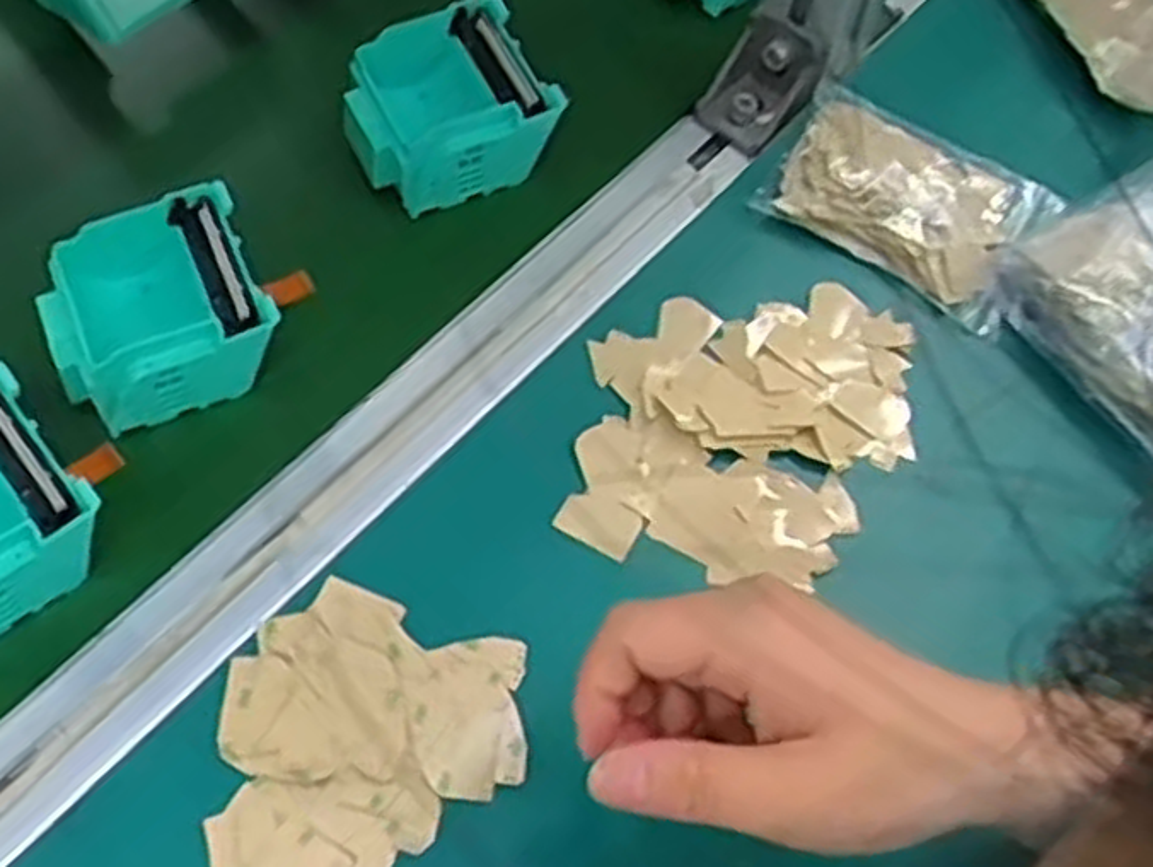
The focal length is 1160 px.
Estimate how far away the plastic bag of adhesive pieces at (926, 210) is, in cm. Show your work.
Opposite edges: (758, 190), (998, 324)
Actual size ≈ 11.5 cm
Size in pixels = sqrt((998 - 758)^2 + (324 - 190)^2) = 275 px
Distance = focal length * actual size / size in pixels = 1160 * 11.5 / 275 = 48.5 cm
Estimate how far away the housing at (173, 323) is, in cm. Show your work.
Opposite edges: (59, 378), (272, 299)
Actual size ≈ 8.8 cm
Size in pixels = sqrt((272 - 59)^2 + (378 - 299)^2) = 227 px
Distance = focal length * actual size / size in pixels = 1160 * 8.8 / 227 = 45.0 cm
